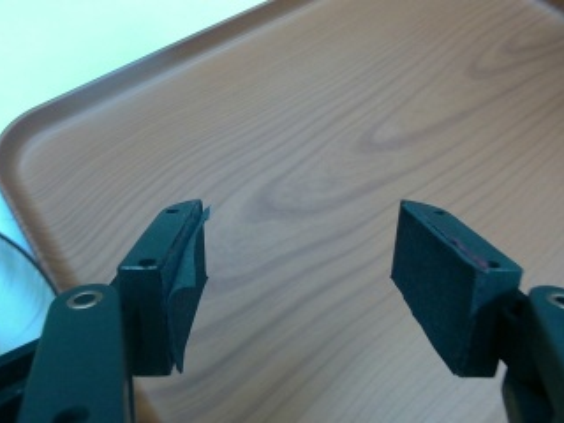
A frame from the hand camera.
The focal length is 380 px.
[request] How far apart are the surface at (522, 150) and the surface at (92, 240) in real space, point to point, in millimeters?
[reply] About 240 mm, straight-line.
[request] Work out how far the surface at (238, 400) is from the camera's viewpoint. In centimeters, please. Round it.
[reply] Depth: 15 cm.
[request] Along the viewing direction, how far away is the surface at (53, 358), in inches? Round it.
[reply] The camera is 2 in from the surface at (53, 358).
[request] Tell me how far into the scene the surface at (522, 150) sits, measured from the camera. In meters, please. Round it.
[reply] It's 0.23 m away.
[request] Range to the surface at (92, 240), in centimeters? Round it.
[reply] The camera is 18 cm from the surface at (92, 240).
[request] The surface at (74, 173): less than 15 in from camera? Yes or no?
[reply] Yes.
